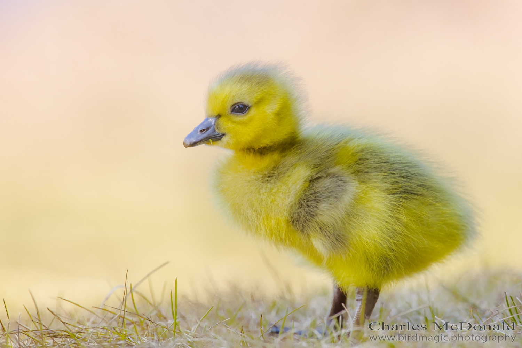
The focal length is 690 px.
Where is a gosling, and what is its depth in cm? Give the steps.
Position in the image: (325, 188)
Opposite edges: (206, 103), (434, 262)
Size in pixels = √((434 − 206)² + (262 − 103)²) = 278 px
Physical size ≈ 12.8 cm
Depth = focal length × physical size ÷ size in pixels = 690 × 12.8 ÷ 278 = 31.8 cm
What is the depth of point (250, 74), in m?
0.326
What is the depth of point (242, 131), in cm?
32.2
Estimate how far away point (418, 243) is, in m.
0.315
